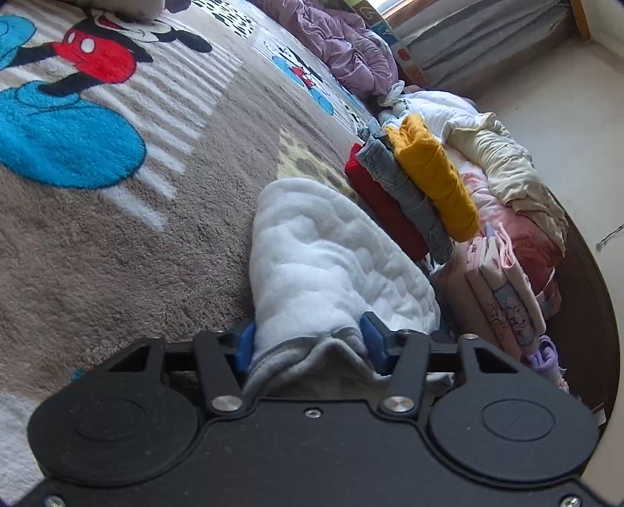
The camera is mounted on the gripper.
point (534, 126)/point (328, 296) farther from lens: Point (534, 126).
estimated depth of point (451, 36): 120.9 centimetres.
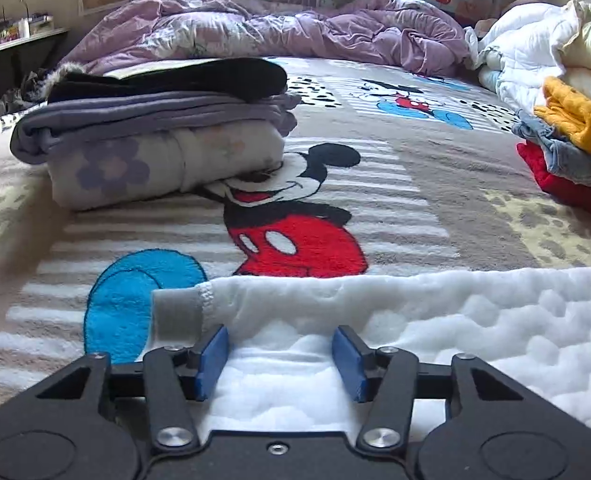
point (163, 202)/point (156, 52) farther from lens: Point (156, 52).
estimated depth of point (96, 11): 115.7 centimetres.
